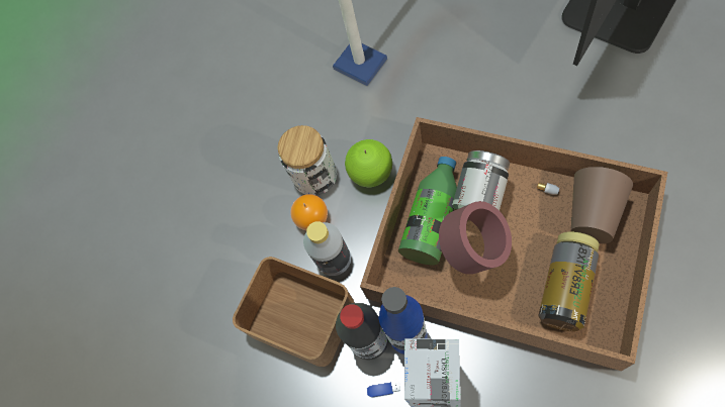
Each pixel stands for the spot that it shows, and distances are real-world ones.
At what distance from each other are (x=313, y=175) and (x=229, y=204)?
186 mm

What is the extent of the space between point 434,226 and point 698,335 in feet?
1.393

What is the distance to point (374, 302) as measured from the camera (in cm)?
98.5

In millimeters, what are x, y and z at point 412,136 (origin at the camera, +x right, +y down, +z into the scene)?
(81, -109, 1007)

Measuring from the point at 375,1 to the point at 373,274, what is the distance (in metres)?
0.570

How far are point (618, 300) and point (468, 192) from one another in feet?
0.932

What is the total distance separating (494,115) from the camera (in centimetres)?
108.6

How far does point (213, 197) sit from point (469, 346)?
51.1 cm

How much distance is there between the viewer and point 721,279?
920mm

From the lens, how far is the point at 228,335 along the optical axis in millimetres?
999

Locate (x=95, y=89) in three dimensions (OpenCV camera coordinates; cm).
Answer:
(-51.7, -22.1, 123.2)

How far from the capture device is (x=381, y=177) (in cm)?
101.9

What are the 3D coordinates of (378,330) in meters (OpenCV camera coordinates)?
(0.022, 0.176, 0.849)

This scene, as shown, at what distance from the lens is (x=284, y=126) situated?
1138mm

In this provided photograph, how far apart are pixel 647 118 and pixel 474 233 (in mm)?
365

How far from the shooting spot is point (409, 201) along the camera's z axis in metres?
1.042

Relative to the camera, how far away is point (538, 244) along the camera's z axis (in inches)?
38.57

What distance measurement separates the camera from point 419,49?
116.3 centimetres
